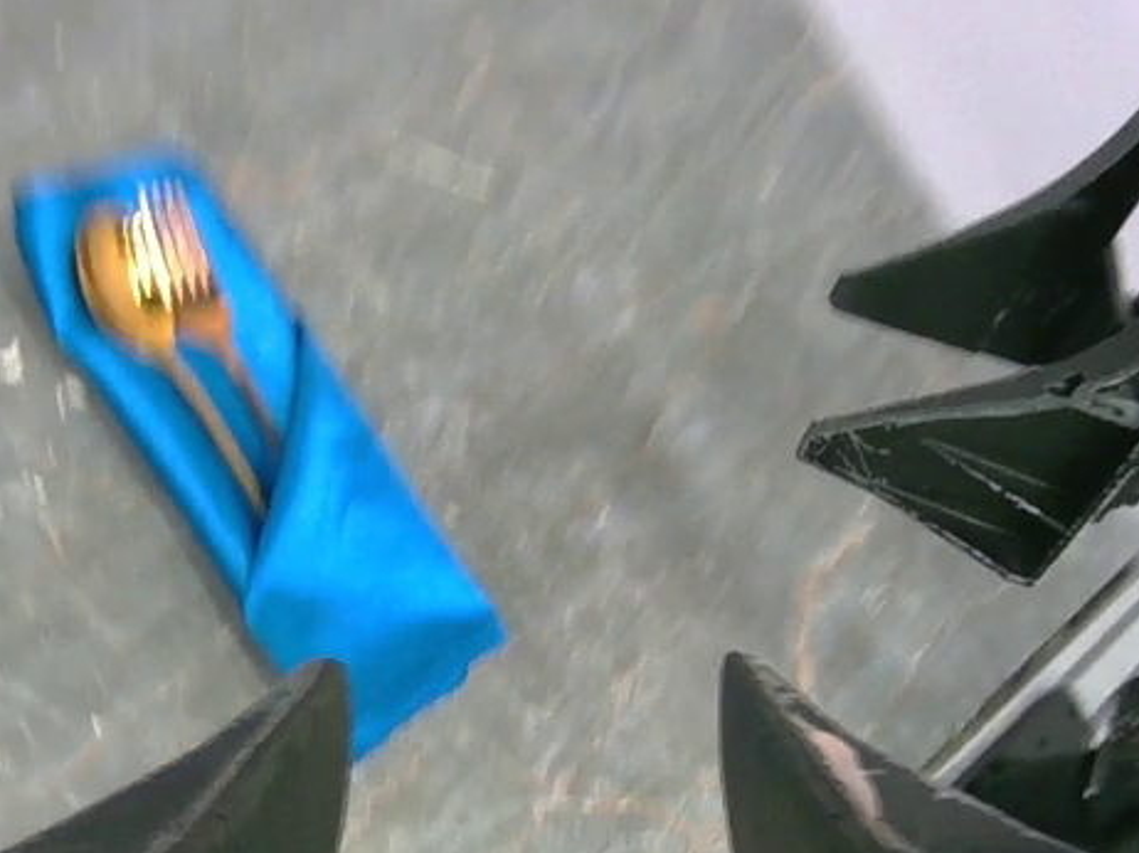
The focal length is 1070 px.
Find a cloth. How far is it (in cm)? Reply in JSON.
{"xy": [356, 592], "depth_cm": 41.1}
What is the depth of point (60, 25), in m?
0.454
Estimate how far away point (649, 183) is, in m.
0.602
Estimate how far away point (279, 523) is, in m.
0.401
